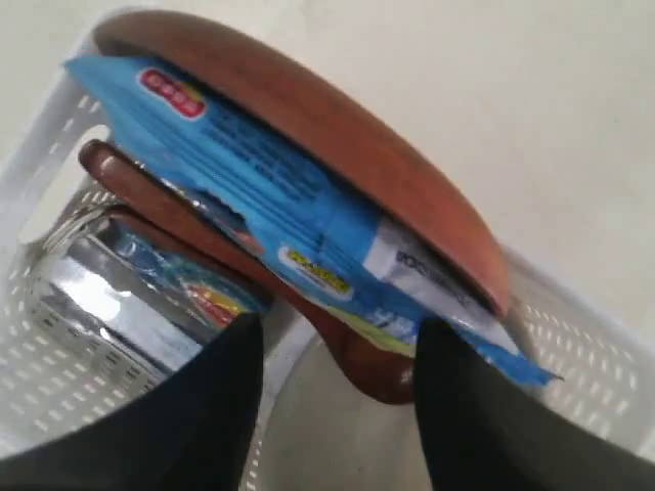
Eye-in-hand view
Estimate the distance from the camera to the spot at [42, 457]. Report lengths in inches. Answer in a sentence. The depth at the spot at [42, 457] is 2.4in.
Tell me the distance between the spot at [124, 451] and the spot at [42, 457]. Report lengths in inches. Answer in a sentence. The estimated distance from the spot at [42, 457] to the spot at [124, 451] is 0.4in.
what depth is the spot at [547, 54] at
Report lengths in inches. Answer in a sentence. The spot at [547, 54] lies at roughly 9.3in from the camera.
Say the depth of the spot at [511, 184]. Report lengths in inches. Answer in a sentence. The camera's distance to the spot at [511, 184] comes out to 9.5in.
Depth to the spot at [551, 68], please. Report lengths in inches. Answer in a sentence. The camera sees the spot at [551, 68] at a depth of 9.3in.
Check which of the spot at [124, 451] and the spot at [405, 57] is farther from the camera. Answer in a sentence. Depth comparison of the spot at [124, 451] and the spot at [405, 57]: the farther is the spot at [405, 57].
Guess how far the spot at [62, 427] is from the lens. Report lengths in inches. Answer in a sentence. The camera sees the spot at [62, 427] at a depth of 8.1in.
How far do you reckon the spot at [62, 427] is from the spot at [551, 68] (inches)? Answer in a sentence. Measured in 3D, the distance from the spot at [62, 427] to the spot at [551, 68] is 10.4in.
